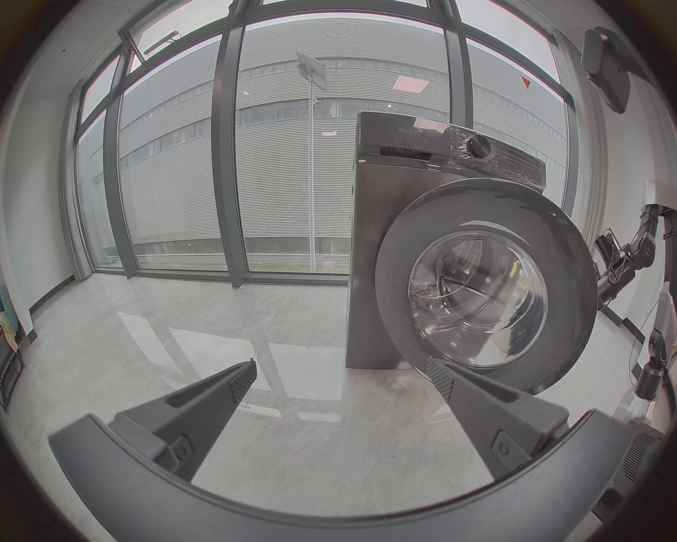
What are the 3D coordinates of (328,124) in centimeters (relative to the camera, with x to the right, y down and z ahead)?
(-5.7, -87.5, 92.0)

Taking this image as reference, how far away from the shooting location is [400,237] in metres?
0.402

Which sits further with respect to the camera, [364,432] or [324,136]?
[324,136]

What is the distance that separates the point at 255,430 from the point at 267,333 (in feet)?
1.551

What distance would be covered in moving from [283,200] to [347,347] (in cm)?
97.2

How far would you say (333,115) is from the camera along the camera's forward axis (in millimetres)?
893

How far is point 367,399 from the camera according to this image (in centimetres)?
57.2

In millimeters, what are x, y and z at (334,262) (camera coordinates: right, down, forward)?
(-25, -60, 1309)

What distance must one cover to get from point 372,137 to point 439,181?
184mm

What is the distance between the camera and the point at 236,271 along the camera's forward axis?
1.203 m

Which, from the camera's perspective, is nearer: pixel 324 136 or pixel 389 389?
pixel 389 389

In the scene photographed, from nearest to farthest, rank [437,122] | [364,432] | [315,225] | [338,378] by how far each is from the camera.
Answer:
[437,122]
[364,432]
[338,378]
[315,225]

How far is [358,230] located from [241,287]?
112.2 centimetres

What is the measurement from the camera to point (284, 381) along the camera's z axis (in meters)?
0.628

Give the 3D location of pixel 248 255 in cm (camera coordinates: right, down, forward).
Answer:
(-68.3, -11.5, 131.4)

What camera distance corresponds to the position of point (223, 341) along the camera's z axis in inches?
30.75

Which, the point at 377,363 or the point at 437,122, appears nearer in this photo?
the point at 437,122

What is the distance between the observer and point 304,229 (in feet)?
3.986

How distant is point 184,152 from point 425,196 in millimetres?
1585

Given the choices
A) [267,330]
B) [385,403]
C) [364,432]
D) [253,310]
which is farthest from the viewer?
[253,310]

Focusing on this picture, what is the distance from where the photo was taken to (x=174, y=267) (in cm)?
134.0

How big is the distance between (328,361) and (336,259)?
2.413 feet

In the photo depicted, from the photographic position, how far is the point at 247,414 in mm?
491
